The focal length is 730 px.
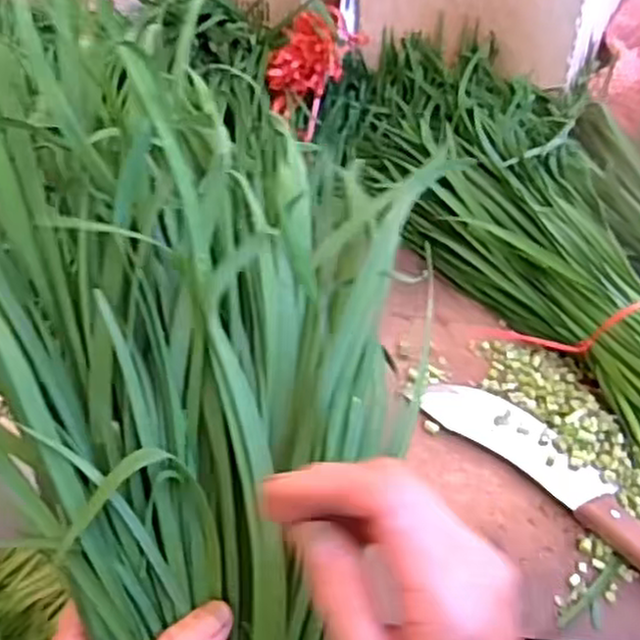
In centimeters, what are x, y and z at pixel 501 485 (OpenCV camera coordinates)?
(15.1, 14.0, 59.0)

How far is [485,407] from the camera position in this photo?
63.1cm

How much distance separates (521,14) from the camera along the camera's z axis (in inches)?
33.38

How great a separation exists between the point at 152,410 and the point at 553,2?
70.0 centimetres

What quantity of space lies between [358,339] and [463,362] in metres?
0.32

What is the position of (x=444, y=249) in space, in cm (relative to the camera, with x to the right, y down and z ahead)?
(12.9, -6.7, 76.4)

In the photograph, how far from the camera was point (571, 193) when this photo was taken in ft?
2.51

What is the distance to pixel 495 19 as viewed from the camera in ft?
2.83

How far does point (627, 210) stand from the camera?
734mm

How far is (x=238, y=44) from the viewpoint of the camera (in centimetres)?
88.4

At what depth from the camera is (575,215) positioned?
28.31 inches

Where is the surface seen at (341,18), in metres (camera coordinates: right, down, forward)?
(0.027, -0.349, 0.919)

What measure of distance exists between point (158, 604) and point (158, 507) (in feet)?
0.15

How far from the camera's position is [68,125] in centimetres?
33.6

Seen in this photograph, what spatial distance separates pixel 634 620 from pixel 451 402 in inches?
8.98

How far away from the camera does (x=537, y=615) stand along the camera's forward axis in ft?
1.67
